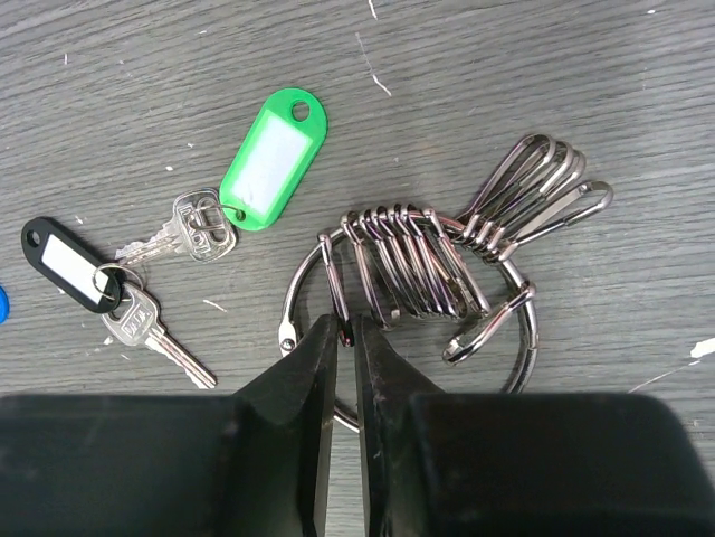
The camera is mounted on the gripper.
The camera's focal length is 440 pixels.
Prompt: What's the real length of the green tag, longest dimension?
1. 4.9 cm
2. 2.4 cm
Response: 1

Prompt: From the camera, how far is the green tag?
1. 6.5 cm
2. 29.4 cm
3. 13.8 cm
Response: 3

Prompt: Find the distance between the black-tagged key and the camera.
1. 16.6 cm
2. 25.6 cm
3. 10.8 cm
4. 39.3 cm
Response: 1

